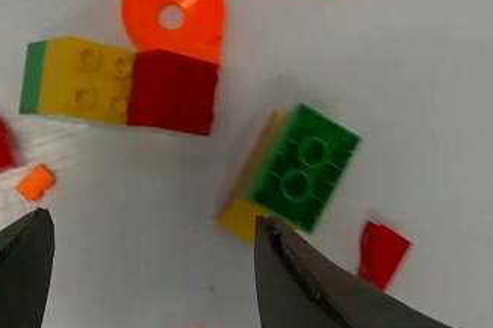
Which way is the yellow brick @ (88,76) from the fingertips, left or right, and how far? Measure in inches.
Roughly 1.2 inches to the left for the yellow brick @ (88,76).
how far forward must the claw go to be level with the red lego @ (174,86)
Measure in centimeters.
Still 9.5 centimeters.
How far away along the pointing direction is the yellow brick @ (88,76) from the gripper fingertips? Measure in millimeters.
It's 94 millimeters.
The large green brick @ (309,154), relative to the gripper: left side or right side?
From what I can see, right.
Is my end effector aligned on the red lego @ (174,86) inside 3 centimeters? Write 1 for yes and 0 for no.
0
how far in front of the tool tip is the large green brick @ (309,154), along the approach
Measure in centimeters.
Approx. 8.2 centimeters.
